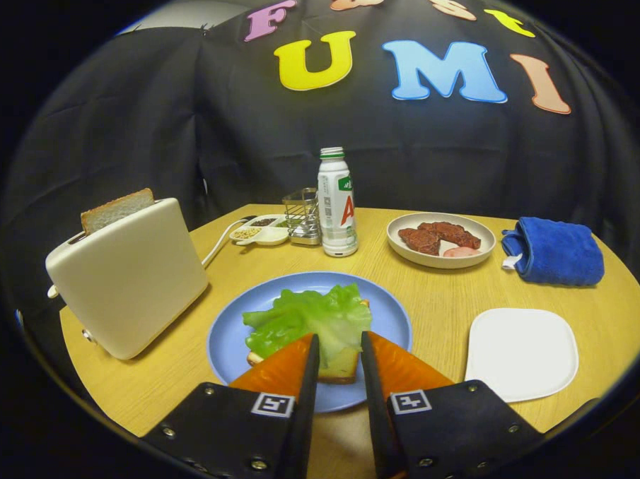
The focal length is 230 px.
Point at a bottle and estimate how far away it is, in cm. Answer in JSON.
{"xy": [336, 203], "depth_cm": 37.3}
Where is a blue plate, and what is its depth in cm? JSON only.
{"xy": [225, 334], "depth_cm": 20.2}
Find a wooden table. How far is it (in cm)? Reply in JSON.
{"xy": [430, 292], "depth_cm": 29.0}
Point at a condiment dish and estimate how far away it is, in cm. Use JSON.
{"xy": [259, 231], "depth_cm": 51.0}
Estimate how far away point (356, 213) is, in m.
0.63
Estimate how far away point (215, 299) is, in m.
0.30
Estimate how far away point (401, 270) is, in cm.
35.2
